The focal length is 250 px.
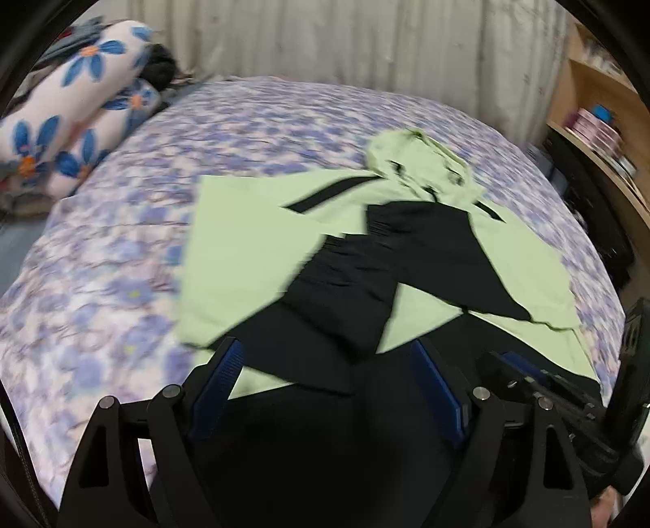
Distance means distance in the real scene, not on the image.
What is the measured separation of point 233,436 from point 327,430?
7.4 centimetres

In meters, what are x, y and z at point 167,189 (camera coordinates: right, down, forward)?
(-0.276, -0.153, 0.360)

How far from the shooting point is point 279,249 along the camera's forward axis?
0.864 feet

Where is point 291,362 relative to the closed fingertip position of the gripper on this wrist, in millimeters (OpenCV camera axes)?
(-26, 36, 64)

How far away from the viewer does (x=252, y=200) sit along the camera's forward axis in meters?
0.312

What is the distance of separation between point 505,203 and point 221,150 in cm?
64.1

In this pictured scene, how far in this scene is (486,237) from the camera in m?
0.348

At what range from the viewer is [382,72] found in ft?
3.081

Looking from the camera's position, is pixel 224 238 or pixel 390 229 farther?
pixel 390 229

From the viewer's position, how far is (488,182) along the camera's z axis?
48.9cm

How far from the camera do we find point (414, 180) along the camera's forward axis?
402 mm

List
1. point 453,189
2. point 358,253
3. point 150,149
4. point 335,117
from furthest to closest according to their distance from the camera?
point 335,117, point 150,149, point 453,189, point 358,253

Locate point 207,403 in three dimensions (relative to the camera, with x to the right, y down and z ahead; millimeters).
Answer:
(-40, 44, 72)

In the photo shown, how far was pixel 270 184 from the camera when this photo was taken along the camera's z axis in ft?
1.157

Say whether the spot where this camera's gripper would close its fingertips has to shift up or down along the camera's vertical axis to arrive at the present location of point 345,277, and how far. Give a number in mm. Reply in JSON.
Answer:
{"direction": "up", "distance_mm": 33}

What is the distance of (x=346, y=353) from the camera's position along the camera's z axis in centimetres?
20.8

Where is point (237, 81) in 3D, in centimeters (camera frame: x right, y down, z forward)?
(-41.2, -92.4, 87.5)

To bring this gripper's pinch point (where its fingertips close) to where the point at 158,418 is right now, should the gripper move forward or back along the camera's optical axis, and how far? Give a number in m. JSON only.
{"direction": "back", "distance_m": 0.076}

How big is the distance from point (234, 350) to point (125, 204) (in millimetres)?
407

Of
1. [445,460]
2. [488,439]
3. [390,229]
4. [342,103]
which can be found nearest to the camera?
[488,439]

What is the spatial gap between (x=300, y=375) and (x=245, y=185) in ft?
0.915

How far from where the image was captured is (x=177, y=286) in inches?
9.66

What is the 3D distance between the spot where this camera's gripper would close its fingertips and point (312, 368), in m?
0.078

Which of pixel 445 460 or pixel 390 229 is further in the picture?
pixel 390 229

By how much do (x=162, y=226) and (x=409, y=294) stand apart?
0.340 m

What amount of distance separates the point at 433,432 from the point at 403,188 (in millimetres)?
342
